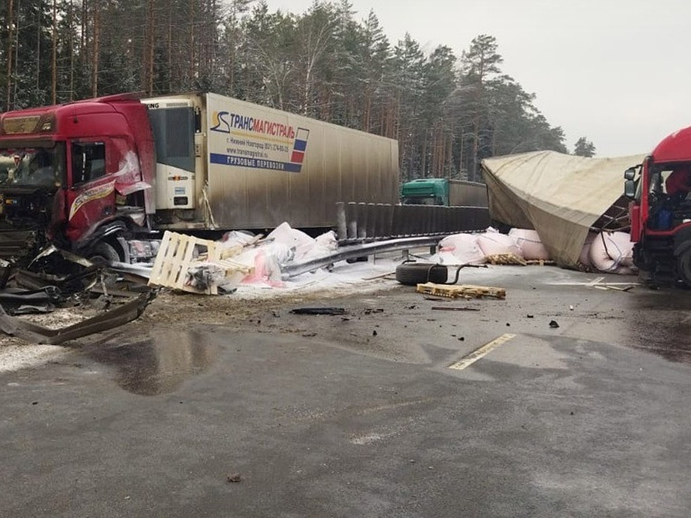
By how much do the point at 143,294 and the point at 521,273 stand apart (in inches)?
392

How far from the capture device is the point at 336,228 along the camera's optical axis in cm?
1606

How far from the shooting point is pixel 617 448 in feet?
13.1

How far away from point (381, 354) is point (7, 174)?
7.92m

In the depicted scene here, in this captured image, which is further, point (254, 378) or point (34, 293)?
point (34, 293)

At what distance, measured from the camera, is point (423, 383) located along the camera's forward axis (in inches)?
216

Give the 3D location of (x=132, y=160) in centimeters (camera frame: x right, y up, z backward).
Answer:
(-405, 186, -1170)

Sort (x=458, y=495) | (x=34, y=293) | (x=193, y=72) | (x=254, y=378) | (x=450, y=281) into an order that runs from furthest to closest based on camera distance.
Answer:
1. (x=193, y=72)
2. (x=450, y=281)
3. (x=34, y=293)
4. (x=254, y=378)
5. (x=458, y=495)

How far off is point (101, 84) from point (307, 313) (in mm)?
29396

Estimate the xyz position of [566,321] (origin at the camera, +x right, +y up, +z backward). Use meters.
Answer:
(3.14, -0.89, -8.75)

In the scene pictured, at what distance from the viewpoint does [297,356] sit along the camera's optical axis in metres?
6.48

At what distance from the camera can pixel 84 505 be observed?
10.4 feet

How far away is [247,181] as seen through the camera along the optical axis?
13875 millimetres

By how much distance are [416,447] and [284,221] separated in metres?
11.5

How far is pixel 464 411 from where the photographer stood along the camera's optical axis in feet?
15.4

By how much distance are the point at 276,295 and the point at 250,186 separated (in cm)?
427

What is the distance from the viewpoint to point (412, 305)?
995 centimetres

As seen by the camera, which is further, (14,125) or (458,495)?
(14,125)

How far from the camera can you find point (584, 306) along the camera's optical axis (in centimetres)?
1020

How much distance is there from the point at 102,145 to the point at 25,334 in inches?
197

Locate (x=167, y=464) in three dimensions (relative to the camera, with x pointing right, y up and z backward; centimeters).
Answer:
(-106, -123, -369)

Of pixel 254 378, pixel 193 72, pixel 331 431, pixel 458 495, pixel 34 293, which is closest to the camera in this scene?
pixel 458 495
